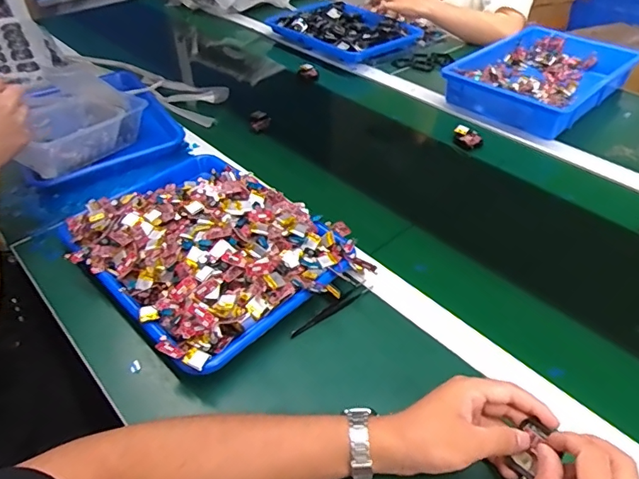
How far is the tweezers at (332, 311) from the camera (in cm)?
57.5
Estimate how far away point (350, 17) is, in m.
1.18
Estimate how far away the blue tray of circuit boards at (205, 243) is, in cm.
61.4
